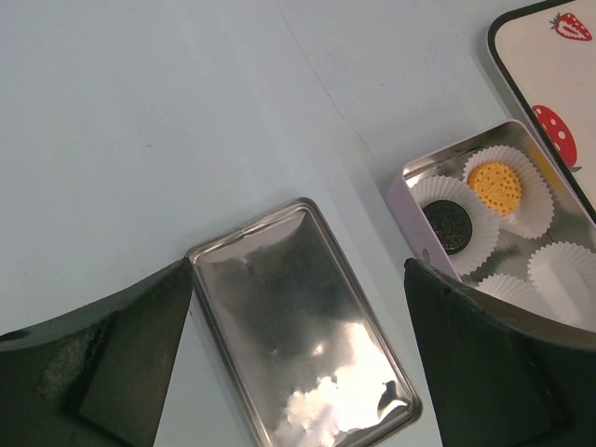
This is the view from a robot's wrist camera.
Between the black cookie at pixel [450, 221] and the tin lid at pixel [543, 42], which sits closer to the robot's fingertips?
The black cookie
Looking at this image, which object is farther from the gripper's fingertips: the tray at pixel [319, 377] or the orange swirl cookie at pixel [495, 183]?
The orange swirl cookie
